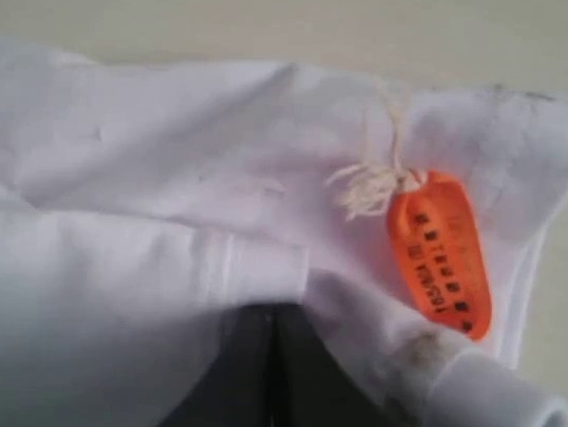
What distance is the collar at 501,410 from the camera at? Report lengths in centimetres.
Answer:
About 8.6 centimetres.
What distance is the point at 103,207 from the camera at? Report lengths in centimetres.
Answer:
About 12.1 centimetres.
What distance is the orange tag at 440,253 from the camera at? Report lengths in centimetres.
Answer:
About 11.0 centimetres.
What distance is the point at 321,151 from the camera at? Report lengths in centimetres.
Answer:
About 12.1 centimetres.
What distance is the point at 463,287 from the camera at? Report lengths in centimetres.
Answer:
About 11.0 centimetres.
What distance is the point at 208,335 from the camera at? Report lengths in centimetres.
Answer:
About 11.7 centimetres.
